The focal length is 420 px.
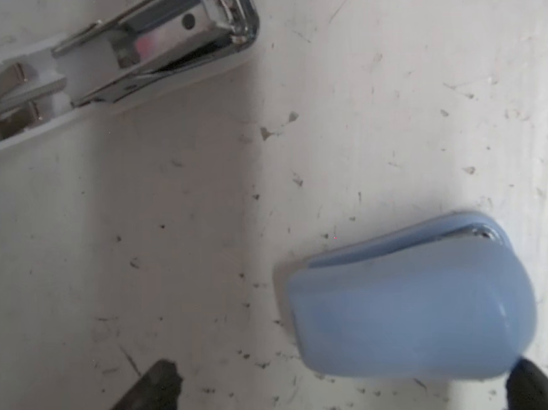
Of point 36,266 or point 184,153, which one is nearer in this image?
point 184,153

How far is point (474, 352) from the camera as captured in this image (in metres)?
0.092

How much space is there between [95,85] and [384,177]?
86 mm

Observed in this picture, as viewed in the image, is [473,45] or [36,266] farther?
[36,266]

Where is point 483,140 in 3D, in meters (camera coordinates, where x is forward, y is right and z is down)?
(0.111, 0.059, -0.017)

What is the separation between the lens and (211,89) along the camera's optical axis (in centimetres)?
13.2

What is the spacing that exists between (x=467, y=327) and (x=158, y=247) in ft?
0.319

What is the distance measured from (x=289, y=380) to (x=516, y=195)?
88mm

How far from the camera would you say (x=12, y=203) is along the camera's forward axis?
0.162 meters

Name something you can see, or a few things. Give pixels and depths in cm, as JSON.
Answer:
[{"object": "stapler", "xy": [52, 77], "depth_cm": 12.9}, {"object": "rounded blue cap", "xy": [410, 299], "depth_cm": 9.6}]

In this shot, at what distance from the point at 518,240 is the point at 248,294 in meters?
0.083

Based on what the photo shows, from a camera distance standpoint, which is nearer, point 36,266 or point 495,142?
point 495,142

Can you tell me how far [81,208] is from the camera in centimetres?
15.4

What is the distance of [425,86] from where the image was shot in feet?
0.371

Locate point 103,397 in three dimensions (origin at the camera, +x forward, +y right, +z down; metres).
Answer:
(0.165, -0.055, 0.059)

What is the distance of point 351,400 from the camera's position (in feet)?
0.455

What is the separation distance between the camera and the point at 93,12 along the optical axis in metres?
0.139

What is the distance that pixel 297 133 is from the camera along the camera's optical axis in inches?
4.99
